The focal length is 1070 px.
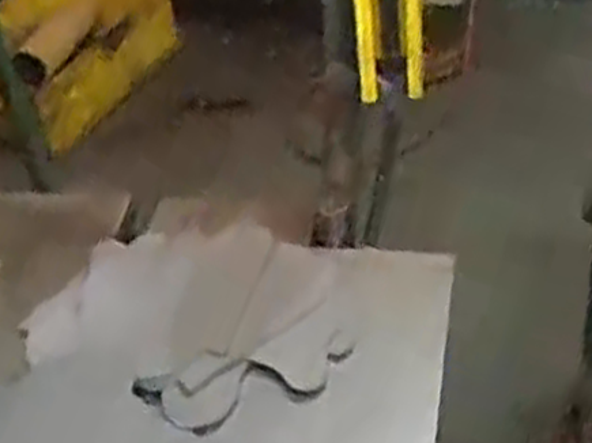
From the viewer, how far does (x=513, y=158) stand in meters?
1.857

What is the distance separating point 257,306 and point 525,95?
3.535 ft

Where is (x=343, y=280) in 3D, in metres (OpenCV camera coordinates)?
(0.033, 0.041, 0.739)

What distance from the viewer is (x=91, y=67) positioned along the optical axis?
235.0cm

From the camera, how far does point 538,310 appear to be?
220.4 cm

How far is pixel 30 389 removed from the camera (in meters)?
0.713

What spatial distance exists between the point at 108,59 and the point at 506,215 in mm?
926

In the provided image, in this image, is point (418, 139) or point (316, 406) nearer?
point (316, 406)

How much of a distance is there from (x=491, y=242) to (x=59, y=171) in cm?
100.8

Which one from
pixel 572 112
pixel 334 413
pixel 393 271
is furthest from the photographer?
pixel 572 112

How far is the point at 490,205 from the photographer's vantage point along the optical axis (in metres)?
1.999

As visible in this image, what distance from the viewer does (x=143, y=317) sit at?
2.364 feet

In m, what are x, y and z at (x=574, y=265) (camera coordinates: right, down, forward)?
(0.548, 0.087, 2.074)

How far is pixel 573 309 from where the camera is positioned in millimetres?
2183

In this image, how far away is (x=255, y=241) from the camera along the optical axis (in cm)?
76.7

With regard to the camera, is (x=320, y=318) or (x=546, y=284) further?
(x=546, y=284)

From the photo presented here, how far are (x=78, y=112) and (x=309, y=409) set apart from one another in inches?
73.06

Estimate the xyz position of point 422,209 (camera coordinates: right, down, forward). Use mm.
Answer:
(240, -22, 2024)

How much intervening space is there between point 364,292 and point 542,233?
135.3 cm

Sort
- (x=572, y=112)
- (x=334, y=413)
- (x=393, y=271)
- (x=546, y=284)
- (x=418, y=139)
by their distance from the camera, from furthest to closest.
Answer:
(x=546, y=284), (x=418, y=139), (x=572, y=112), (x=393, y=271), (x=334, y=413)

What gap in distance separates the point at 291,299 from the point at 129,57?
5.537 feet

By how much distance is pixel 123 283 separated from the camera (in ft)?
2.391

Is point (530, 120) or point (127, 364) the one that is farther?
point (530, 120)
